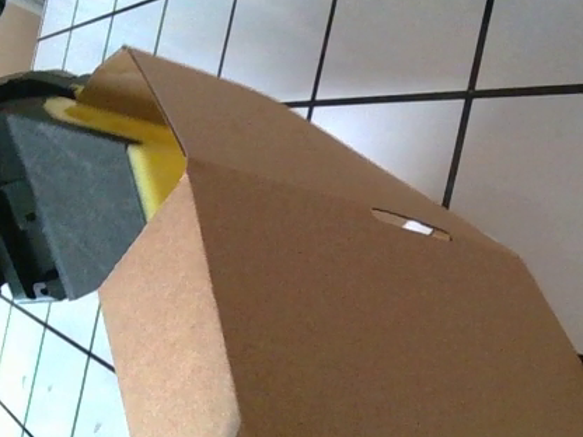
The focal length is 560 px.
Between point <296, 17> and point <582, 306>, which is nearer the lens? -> point <582, 306>
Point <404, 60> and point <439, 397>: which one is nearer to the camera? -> point <439, 397>
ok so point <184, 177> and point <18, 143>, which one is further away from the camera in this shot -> point <18, 143>
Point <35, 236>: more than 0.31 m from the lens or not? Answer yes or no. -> no
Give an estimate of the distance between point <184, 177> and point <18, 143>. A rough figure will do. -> ~0.06 m
